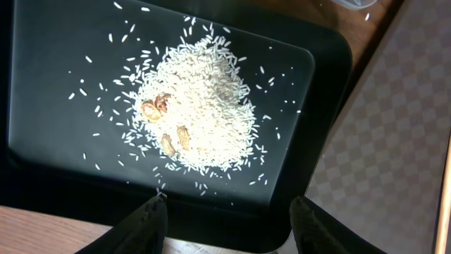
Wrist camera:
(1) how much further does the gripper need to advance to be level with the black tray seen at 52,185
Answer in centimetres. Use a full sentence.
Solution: In the gripper's forward direction, the gap from the tips to the black tray seen at 52,185 measures 8.7cm.
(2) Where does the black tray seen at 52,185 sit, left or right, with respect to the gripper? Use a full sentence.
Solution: With the gripper as reference, the black tray seen at 52,185 sits to the left.
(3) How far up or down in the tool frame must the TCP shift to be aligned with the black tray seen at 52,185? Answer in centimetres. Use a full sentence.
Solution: The gripper's vertical error to the black tray seen at 52,185, expressed in its own frame, is 6.3cm down.
